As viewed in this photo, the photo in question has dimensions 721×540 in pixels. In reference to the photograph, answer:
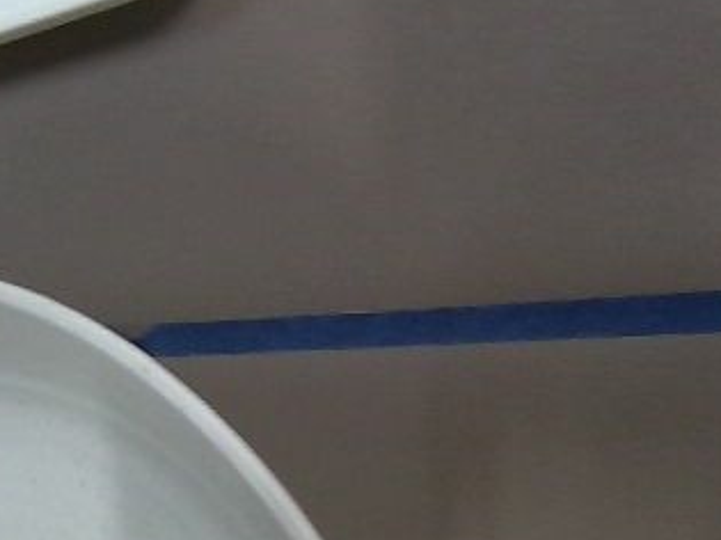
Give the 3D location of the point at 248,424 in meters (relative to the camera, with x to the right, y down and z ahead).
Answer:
(-0.032, 0.043, 0.295)

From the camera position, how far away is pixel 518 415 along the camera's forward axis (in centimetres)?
26.7

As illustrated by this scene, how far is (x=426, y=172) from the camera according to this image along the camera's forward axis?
282 mm

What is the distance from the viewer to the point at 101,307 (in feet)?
1.039

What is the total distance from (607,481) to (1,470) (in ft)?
0.474

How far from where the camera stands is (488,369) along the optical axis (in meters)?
0.270

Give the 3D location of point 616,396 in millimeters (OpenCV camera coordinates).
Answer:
(63, 31, 258)

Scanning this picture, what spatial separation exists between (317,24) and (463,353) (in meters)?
0.100

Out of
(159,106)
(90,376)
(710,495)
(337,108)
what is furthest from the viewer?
(159,106)

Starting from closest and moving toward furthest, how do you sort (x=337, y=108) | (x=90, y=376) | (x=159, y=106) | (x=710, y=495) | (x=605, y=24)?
1. (x=90, y=376)
2. (x=710, y=495)
3. (x=605, y=24)
4. (x=337, y=108)
5. (x=159, y=106)

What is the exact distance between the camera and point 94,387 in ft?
0.587

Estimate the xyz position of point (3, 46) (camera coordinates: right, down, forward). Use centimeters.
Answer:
(-11.2, -6.9, 33.8)

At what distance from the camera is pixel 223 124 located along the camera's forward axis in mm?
306

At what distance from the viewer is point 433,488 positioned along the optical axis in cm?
27.3

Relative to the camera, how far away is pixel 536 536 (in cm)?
26.2

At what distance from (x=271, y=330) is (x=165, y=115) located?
2.82 inches

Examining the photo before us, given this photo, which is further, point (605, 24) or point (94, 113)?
point (94, 113)

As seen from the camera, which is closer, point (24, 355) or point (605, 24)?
point (24, 355)

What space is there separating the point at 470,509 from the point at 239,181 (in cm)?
11.2

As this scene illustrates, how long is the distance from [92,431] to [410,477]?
0.381 feet

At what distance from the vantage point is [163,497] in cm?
17.4

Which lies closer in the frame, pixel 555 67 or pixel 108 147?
pixel 555 67

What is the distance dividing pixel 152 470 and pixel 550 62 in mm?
154
